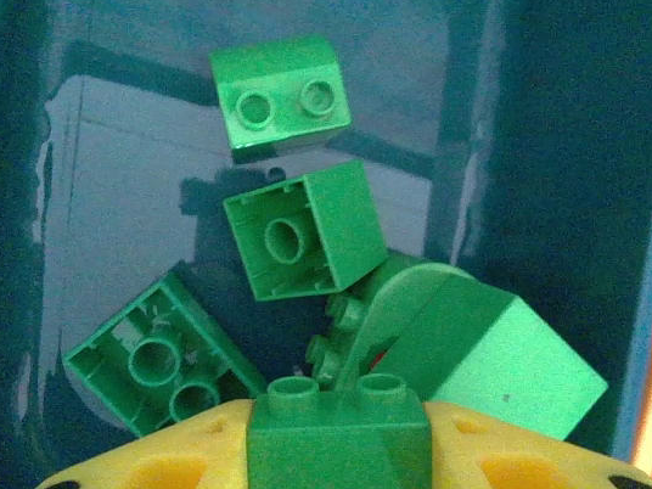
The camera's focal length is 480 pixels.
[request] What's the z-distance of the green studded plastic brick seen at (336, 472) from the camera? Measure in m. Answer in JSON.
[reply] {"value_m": 0.078}
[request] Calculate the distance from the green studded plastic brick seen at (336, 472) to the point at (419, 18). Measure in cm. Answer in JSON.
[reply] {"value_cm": 13.7}
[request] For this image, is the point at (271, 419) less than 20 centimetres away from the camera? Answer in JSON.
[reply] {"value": true}
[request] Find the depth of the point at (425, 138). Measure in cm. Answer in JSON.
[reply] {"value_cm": 15.7}
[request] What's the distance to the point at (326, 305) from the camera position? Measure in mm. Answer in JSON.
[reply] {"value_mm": 146}
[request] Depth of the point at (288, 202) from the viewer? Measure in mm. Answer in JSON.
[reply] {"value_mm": 135}
